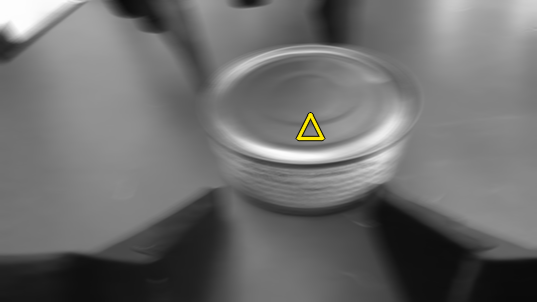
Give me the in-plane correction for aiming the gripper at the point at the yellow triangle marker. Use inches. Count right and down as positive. [+0.1, -1.2]
